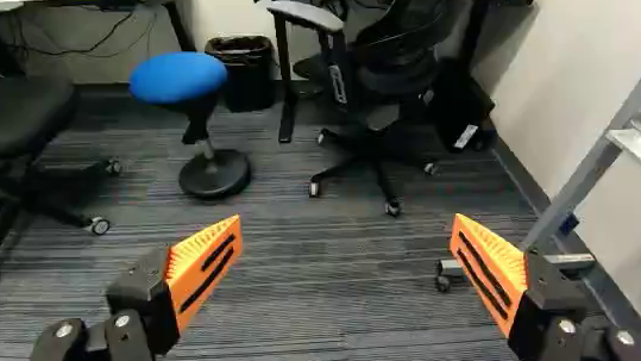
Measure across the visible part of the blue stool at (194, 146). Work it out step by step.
True size ≈ 59.9 cm
Edge pixels: (171, 52), (207, 198)
Apparent size = sqrt((207 - 171)^2 + (198 - 52)^2) = 150 px
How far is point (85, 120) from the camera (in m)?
1.76
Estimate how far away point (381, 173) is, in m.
1.35
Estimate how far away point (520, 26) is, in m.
1.36
